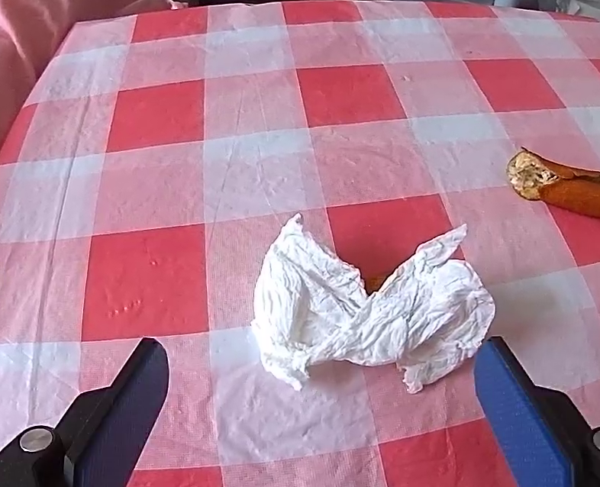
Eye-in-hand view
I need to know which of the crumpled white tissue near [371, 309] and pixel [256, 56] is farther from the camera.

The more distant is pixel [256, 56].

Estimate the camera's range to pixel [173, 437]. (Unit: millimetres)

About 159 mm.

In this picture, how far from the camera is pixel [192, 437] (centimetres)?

Around 15.9 cm.

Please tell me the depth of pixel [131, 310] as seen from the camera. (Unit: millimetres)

It's roughly 188 mm from the lens.

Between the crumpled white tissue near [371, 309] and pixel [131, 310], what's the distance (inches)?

Best guess: 3.9 in.

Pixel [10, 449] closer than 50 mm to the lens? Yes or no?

No.

